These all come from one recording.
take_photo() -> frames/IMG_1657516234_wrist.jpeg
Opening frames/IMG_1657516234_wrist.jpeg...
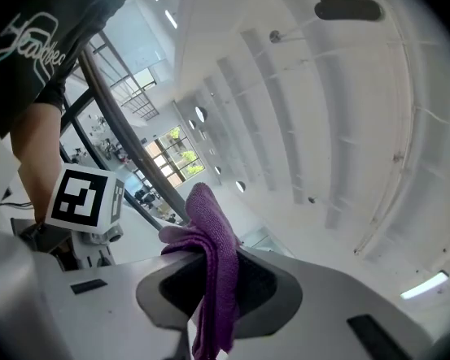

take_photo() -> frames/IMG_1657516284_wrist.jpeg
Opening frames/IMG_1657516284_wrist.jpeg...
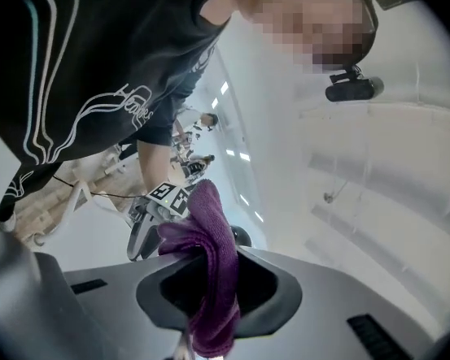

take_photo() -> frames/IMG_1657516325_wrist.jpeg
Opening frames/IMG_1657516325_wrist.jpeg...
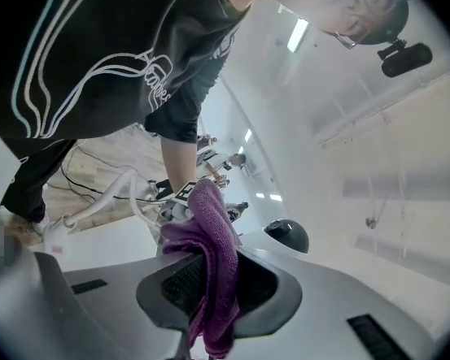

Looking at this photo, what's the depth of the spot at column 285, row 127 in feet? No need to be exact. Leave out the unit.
8
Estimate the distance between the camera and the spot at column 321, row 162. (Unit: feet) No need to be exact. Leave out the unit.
8
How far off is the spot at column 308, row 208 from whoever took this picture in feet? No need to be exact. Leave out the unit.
8
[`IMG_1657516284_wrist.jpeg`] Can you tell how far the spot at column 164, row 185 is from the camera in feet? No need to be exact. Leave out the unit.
1
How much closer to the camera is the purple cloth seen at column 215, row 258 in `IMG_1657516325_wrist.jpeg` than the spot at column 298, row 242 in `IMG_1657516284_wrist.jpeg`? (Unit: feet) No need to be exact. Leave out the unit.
13
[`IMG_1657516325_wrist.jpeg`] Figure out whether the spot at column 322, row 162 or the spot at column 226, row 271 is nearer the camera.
spot at column 226, row 271
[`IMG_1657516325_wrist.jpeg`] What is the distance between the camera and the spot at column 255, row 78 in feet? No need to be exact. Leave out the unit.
8
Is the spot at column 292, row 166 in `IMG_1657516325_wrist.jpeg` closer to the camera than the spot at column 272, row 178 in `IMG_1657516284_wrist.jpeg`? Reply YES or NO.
YES
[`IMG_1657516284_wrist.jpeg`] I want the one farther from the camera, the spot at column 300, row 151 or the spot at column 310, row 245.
spot at column 310, row 245
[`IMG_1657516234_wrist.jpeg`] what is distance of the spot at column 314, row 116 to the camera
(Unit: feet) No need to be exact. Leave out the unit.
7
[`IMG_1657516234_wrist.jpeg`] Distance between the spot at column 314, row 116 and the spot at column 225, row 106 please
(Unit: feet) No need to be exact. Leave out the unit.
11
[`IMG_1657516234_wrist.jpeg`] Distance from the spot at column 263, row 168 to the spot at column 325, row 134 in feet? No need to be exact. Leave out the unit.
10
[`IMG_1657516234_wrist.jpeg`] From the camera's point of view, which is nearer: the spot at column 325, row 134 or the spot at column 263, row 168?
spot at column 325, row 134
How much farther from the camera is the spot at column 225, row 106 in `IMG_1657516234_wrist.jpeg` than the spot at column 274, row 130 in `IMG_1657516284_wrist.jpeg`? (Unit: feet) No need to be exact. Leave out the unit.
7
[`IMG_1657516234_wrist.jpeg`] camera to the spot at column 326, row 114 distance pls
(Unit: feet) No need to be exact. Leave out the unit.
6
